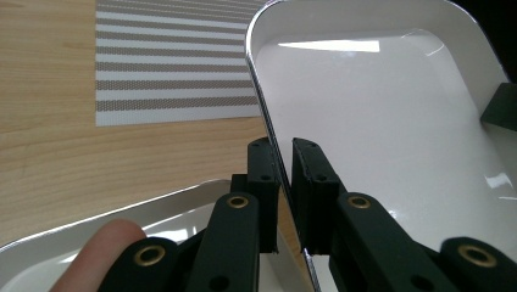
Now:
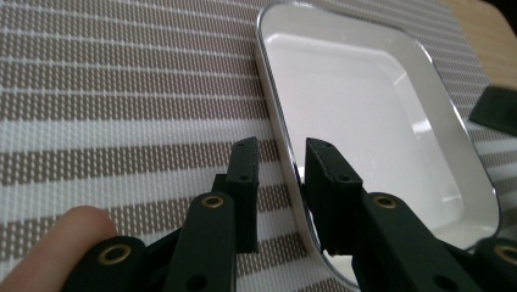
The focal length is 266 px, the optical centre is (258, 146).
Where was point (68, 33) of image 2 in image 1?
out of view
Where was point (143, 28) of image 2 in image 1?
out of view
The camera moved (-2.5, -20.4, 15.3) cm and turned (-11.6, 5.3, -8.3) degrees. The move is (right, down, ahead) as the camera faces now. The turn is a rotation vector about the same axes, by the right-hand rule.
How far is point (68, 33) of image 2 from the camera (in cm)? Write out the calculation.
In image 1: out of view, so can't triangulate
Depth by eye ≈ 11.1 cm
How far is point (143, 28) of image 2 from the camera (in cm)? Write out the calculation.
In image 1: out of view, so can't triangulate
Depth by eye ≈ 12.7 cm
